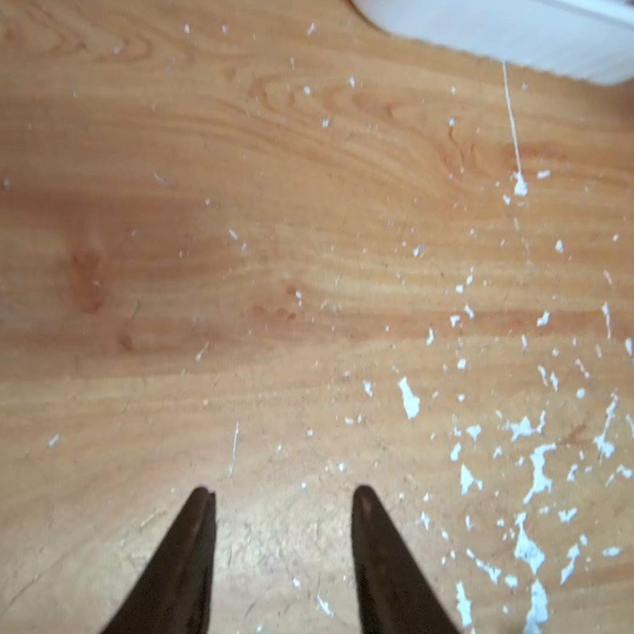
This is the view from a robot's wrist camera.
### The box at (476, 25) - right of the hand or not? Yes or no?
Yes

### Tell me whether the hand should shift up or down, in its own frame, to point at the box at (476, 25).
up

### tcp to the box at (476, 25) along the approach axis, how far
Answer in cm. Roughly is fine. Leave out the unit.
17

